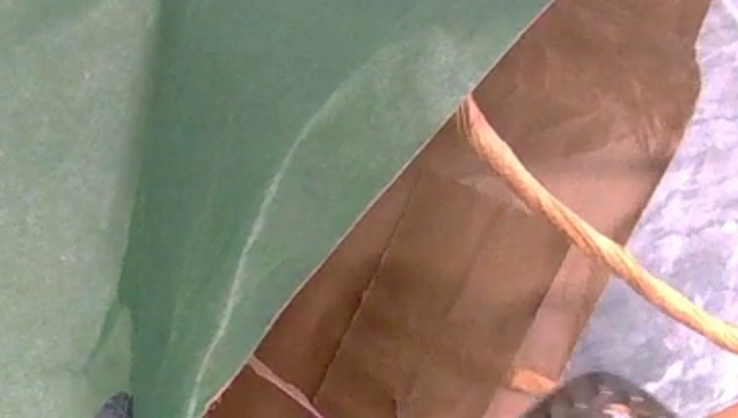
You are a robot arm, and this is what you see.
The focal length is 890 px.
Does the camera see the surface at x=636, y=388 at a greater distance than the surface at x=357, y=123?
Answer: Yes
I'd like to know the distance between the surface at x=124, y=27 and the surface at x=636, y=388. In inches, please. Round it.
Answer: It's about 8 in.
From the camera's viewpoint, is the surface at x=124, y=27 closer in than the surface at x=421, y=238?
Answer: Yes
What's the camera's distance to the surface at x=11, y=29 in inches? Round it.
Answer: I'd say 10 in.
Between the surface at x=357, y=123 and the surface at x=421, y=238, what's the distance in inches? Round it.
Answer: They're about 6 in apart.
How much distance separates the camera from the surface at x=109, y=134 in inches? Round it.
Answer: I'd say 9 in.
